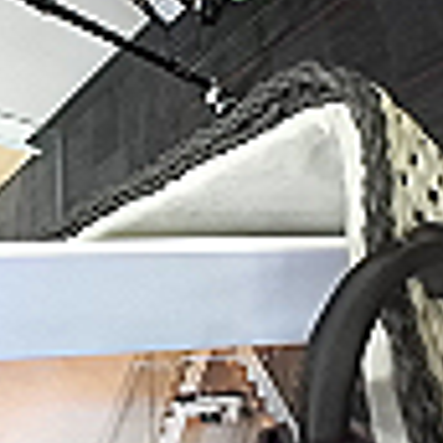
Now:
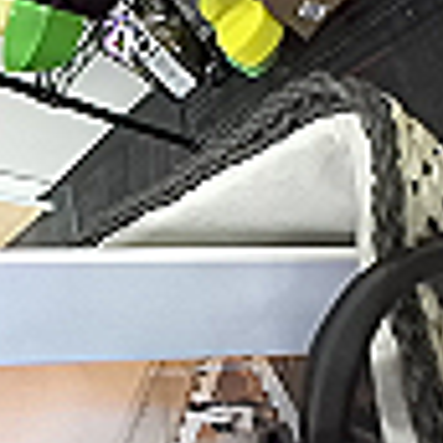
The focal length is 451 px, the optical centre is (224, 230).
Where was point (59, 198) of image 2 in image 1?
[47, 141]
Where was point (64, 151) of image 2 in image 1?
[54, 91]
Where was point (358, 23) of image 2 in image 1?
out of view
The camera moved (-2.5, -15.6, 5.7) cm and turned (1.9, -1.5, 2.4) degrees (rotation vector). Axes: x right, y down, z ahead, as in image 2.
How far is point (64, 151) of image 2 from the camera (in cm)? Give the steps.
Match in image 1: (54, 91)
Lens distortion: small
With the camera's turn undone = (54, 91) rotated by (-1.9, 1.5, -2.4) degrees = (64, 115)
Disparity in y = 115 − 151 = -36 px
Pixels from centre = 115 − 230 = -115 px
Depth = (focal length × move down − pixels from centre × move ahead) ÷ disparity = (451 × (-15.6) − (-115) × 5.7) ÷ (-36) = (-7035.6 − (-655.5)) ÷ (-36) = -6380.1 ÷ (-36) = 177.2 cm
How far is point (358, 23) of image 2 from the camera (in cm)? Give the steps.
Match in image 1: out of view, so can't triangulate
Estimated depth ≈ 105.4 cm
